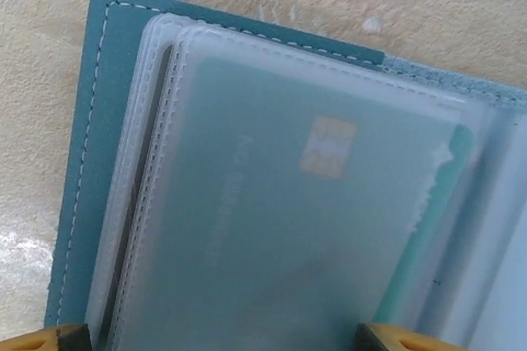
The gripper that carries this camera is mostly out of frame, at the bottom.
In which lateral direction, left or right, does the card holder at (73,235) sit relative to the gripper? left
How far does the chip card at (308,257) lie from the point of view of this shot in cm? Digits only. 8.7
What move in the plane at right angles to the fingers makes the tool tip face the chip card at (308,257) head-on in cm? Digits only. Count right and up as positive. 1.7, 2.1
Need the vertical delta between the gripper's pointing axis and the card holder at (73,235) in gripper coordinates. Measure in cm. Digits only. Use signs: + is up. 2.0
